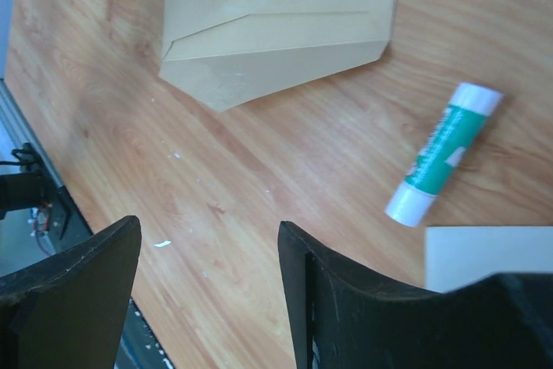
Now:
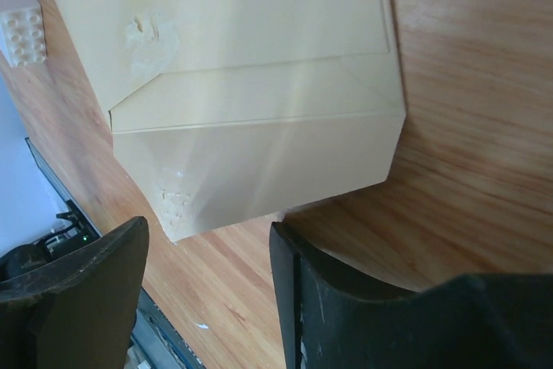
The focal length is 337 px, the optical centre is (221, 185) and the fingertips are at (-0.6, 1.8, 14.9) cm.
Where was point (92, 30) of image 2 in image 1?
out of view
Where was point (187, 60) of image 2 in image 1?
[279, 6]
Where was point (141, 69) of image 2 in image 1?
[230, 11]
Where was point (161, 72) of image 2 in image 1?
[250, 13]
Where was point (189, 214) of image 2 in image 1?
[244, 91]
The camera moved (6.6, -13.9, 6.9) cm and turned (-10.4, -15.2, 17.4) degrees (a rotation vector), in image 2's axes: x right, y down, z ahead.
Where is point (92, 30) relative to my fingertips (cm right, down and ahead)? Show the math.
In image 1: out of view, so can't triangulate
Estimated depth ~ 19.3 cm
Right of the camera = (x - centre x) * depth / focal length = (92 - 221) * 19.3 / 337 = -7.4 cm
Down from the camera = (y - centre y) * depth / focal length = (30 - 185) * 19.3 / 337 = -8.9 cm
Offset = (right, down, depth) - fingertips = (-7.4, -8.9, 19.3) - (-0.6, 1.8, 14.9) = (-6.8, -10.7, 4.4) cm
If I closed now, would that point be between the fingertips? no
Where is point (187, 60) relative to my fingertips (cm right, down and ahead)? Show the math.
In image 1: (279, 6)
Lens distortion: small
With the camera's turn undone = (279, 6) rotated by (10.4, 15.2, -17.4) degrees = (310, -124)
Parallax in y = -124 - 60 = -184 px
Pixels from centre = -124 - 185 = -309 px
Depth = (focal length * move down - pixels from centre * move ahead) / parallax = (337 * (-13.9) - (-309) * 6.9) / (-184) = (-4684.3 - (-2132.1)) / (-184) = -2552.2 / (-184) = 13.9 cm
Right of the camera = (x - centre x) * depth / focal length = (187 - 221) * 13.9 / 337 = -1.4 cm
Down from the camera = (y - centre y) * depth / focal length = (60 - 185) * 13.9 / 337 = -5.2 cm
Offset = (right, down, depth) - fingertips = (-1.4, -5.2, 13.9) - (-0.6, 1.8, 14.9) = (-0.8, -7.0, -1.0) cm
If I closed now, would that point be between the fingertips? no
